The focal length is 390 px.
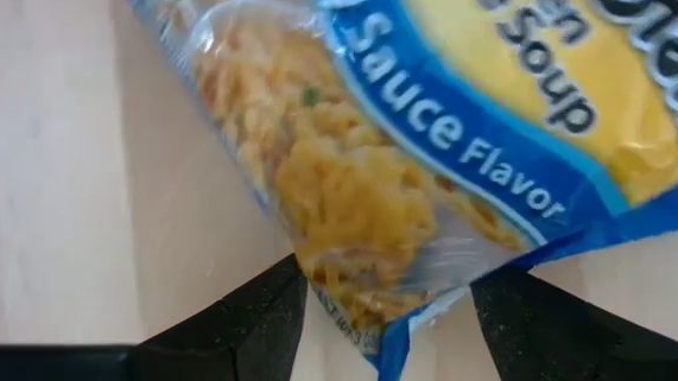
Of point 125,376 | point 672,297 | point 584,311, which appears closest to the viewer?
point 125,376

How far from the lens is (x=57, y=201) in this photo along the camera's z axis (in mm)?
135

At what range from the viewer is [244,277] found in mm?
127

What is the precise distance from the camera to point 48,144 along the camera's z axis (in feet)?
0.45

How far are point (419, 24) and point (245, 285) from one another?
0.07 m

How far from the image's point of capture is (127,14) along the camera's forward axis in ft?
0.44

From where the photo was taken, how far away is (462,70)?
0.259 ft

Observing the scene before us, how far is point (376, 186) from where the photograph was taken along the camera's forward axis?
8.7cm

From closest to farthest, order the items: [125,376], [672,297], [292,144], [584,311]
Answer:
1. [125,376]
2. [584,311]
3. [292,144]
4. [672,297]

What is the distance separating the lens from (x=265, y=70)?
92 mm

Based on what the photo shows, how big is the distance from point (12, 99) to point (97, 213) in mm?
51

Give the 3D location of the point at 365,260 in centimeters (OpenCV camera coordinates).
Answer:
(0.6, 1.6, 9.0)

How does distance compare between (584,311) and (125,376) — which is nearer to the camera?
(125,376)

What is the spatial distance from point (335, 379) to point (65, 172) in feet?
0.38

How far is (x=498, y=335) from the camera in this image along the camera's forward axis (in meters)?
0.09

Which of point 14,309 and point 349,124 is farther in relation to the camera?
point 14,309

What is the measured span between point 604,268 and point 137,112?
0.533 feet

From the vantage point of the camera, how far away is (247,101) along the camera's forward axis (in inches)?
3.72

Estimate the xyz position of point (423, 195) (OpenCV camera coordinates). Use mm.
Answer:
(19, 1, 86)

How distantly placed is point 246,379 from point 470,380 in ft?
0.28

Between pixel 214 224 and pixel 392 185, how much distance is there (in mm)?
69

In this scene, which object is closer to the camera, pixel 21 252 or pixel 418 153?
pixel 418 153

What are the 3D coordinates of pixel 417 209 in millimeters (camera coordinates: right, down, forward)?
(18, 4, 86)
